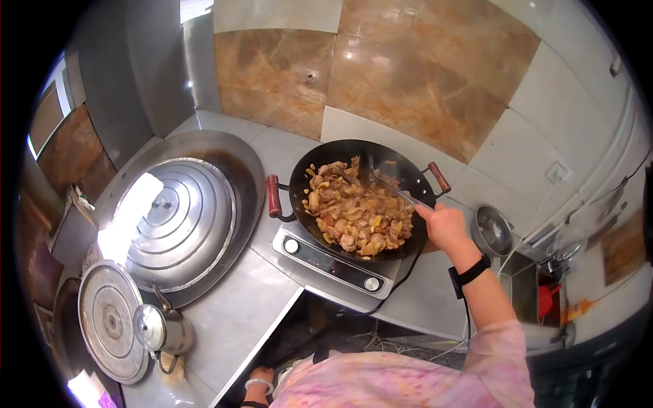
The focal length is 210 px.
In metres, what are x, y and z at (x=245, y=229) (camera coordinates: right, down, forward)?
(-0.360, 0.054, 0.740)

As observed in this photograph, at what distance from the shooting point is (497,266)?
27.92 inches

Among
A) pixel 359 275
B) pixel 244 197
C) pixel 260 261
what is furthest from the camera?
pixel 244 197

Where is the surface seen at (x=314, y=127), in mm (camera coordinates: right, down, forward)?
(-107, -373, 830)

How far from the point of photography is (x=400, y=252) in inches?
20.73

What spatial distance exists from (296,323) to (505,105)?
1.46m

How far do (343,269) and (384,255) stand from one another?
4.28 inches

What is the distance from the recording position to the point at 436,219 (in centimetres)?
36.0

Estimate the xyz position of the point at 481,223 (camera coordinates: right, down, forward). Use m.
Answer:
(0.625, 0.037, 0.776)

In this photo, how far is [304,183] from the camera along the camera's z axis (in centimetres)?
56.8

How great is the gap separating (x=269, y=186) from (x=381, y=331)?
3.596ft

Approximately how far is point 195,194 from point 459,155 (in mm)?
1057

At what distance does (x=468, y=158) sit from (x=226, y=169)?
104.7cm

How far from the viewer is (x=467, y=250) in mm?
317

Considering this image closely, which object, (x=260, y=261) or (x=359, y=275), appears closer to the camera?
(x=359, y=275)

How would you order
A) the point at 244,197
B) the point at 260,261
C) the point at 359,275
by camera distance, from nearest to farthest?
the point at 359,275 → the point at 260,261 → the point at 244,197

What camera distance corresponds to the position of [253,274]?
543 millimetres

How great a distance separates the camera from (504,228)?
29.49 inches

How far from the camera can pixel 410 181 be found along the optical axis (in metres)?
0.62

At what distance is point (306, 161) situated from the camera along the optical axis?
22.46 inches

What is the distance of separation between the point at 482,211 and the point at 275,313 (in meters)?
0.88
